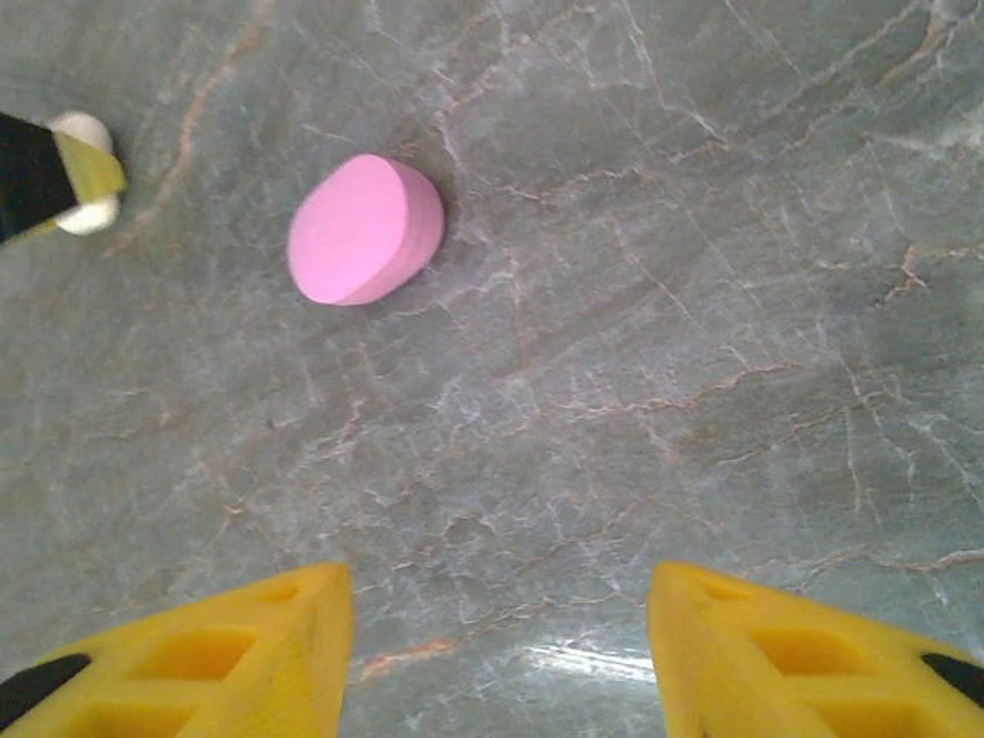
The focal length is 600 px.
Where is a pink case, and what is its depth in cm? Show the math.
Pixel: (366, 229)
Edge pixels: (303, 292), (421, 175)
Size in pixels = √((421 − 303)² + (292 − 175)²) = 166 px
Actual size ≈ 6.0 cm
Depth = focal length × actual size ÷ size in pixels = 600 × 6.0 ÷ 166 = 21.7 cm
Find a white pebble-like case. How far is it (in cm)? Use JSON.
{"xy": [94, 216], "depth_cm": 31.3}
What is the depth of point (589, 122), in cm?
18.0
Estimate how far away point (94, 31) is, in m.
0.327
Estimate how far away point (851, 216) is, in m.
0.146
